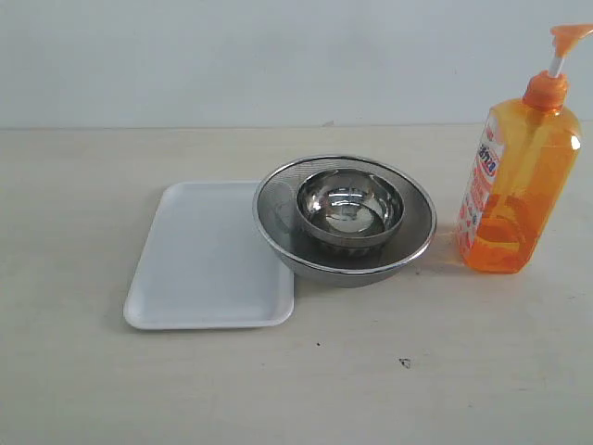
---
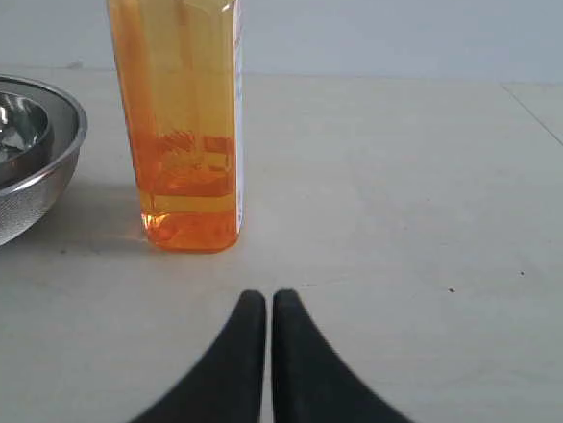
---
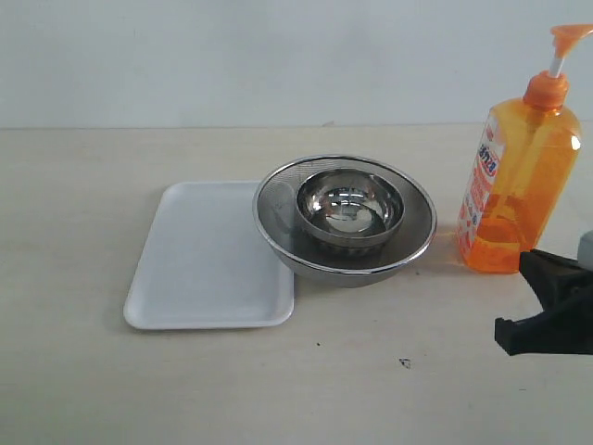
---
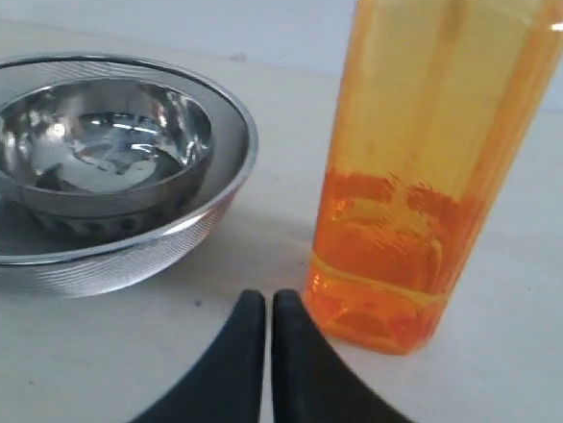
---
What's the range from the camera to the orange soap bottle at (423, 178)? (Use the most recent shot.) 0.194 m
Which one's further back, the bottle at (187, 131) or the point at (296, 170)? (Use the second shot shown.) The point at (296, 170)
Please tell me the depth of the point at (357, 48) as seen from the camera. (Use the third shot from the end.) 0.626 m
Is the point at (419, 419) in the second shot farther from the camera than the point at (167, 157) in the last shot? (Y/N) N
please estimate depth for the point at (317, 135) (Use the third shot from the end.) 0.522 m
